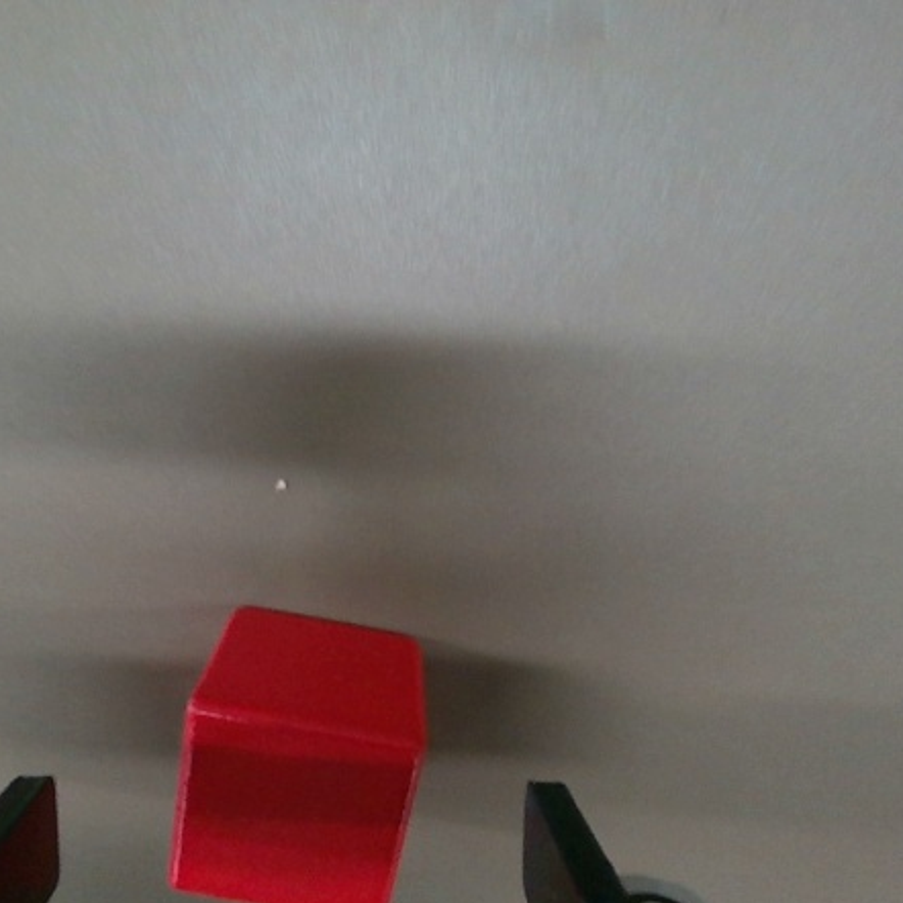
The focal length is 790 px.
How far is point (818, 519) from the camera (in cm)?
19.2
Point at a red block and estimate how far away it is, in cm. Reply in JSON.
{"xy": [303, 730], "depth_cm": 16.2}
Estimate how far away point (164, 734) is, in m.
0.220
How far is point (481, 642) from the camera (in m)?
0.207
